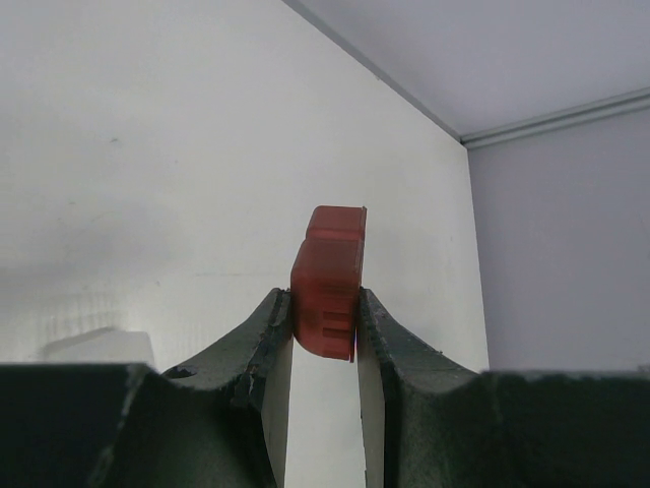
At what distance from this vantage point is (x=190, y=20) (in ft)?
0.918

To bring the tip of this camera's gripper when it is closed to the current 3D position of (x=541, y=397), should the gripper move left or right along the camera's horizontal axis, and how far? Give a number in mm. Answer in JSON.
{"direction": "right", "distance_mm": 18}

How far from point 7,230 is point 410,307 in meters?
0.439

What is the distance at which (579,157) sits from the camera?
763mm

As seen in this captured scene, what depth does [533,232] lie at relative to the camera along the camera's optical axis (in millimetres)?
805

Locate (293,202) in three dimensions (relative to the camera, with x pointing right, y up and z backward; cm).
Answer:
(-2.9, 4.0, -35.1)

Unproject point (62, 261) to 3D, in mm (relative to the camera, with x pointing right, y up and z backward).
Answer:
(-132, -7, -198)

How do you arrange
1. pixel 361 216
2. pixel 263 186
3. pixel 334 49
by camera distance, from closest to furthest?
pixel 361 216 → pixel 263 186 → pixel 334 49

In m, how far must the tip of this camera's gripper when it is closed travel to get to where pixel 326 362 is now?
0.232

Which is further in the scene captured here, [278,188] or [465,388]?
[278,188]

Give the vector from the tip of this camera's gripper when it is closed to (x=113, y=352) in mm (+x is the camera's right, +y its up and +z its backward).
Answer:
(-114, -38, -63)

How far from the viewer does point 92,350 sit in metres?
0.205

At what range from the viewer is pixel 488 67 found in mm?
578

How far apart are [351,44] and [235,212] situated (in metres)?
0.320

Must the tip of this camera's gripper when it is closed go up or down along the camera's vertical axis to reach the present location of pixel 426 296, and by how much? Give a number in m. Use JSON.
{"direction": "down", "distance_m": 0.051}

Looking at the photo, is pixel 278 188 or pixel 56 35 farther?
pixel 278 188

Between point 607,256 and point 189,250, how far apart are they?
0.777 m

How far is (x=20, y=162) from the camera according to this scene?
188mm

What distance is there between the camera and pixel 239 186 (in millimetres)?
301

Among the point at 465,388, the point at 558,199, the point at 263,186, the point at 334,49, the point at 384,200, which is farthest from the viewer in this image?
the point at 558,199

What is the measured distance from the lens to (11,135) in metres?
0.186

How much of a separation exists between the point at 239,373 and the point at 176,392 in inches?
1.15

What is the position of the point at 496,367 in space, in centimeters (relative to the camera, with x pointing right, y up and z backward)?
(36.2, -25.3, -83.9)

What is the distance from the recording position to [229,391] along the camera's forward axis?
54mm

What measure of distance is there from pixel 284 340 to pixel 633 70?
0.773m

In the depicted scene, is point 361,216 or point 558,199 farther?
point 558,199

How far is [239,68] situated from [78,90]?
13.4 centimetres
